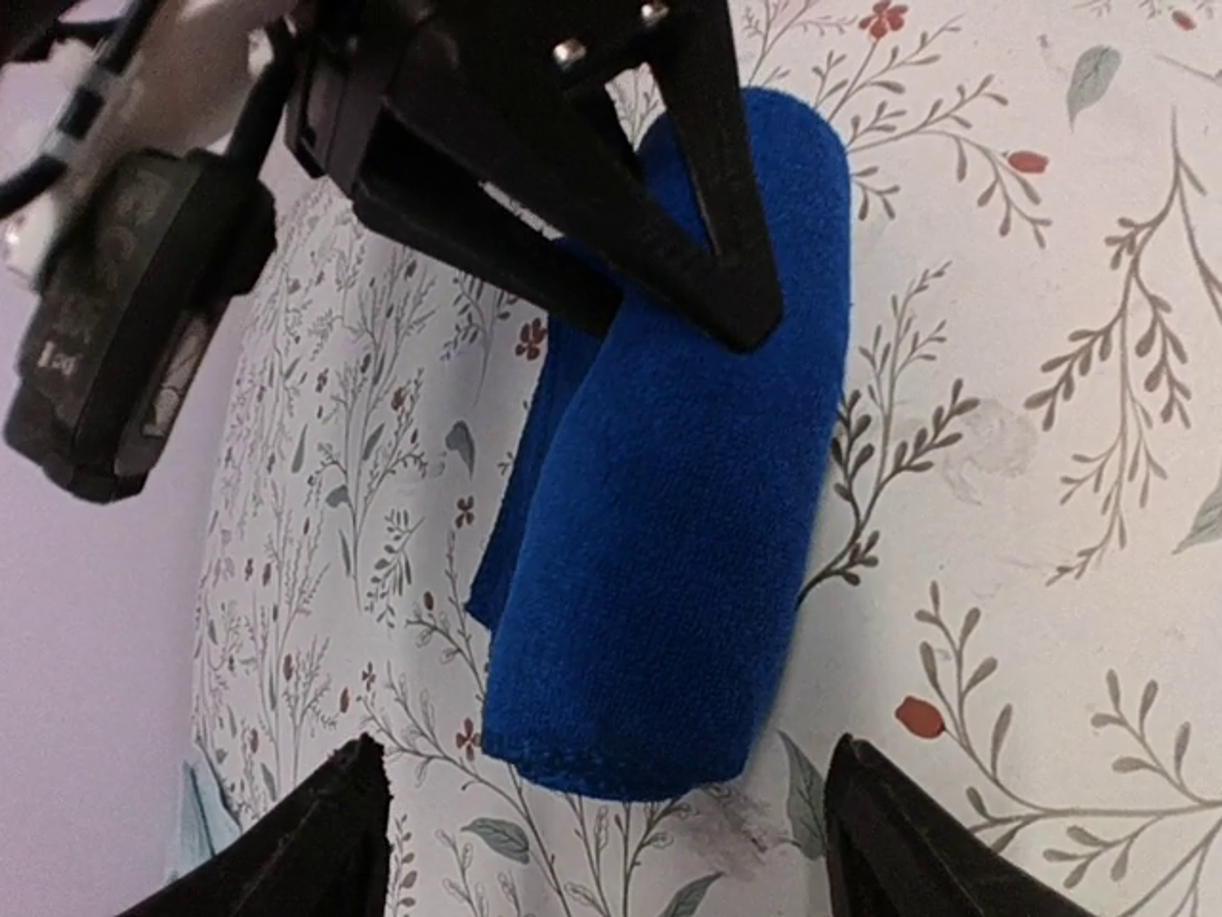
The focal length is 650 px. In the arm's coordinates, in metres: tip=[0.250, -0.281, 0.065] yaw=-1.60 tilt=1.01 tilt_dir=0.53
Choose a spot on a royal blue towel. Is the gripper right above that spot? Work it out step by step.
Royal blue towel: at (655, 526)
Going straight down, the gripper lands at: (678, 765)
Gap right in the picture: about 0.004 m
Gap up in the picture: about 0.043 m
Picture right, in the arm's axes = (cos(yaw), sin(yaw)) = (cos(-1.60), sin(-1.60)) = (-0.029, -1.000)
Picture up, in the arm's axes = (-sin(yaw), cos(yaw)) = (1.000, -0.029)
Move = gap right * picture right + gap up * picture up = 0.004 * (-0.029, -1.000) + 0.043 * (1.000, -0.029) = (0.043, -0.005) m
New position = tip + move = (0.250, -0.281) + (0.043, -0.005) = (0.293, -0.286) m
Distance to move = sqrt(0.043^2 + (-0.005)^2) = 0.043 m
Lined up (within 0.02 m)? 0.043 >= 0.02, so no
